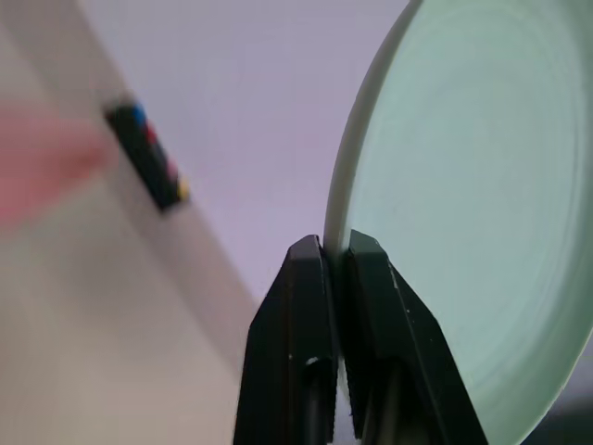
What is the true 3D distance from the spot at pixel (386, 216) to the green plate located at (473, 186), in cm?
4.6cm
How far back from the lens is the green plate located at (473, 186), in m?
0.138m
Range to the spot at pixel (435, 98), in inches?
4.7in
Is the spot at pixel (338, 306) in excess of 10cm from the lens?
no
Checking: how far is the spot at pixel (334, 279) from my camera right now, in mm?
79mm
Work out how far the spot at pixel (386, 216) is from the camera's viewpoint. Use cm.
11.6cm
